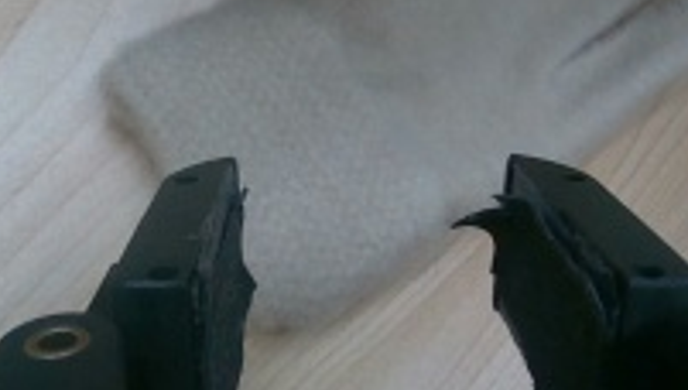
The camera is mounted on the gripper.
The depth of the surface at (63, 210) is 6.7 inches.
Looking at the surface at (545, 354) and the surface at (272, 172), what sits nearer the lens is the surface at (545, 354).
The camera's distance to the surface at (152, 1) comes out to 7.6 inches.
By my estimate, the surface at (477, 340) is 7.0 inches from the camera.
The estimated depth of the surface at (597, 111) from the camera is 8.3 inches.
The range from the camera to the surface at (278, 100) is 7.5 inches.
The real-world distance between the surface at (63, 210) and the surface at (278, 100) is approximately 2.3 inches.
